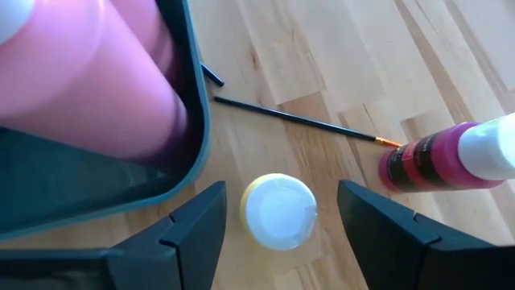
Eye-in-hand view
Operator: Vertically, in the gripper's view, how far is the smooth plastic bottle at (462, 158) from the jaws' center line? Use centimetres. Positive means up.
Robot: +0.7
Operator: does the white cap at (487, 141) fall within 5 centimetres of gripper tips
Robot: No.
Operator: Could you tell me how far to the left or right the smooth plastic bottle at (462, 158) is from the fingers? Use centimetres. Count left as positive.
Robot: -8.3
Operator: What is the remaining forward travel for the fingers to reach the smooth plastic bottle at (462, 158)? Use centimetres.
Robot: 1.6
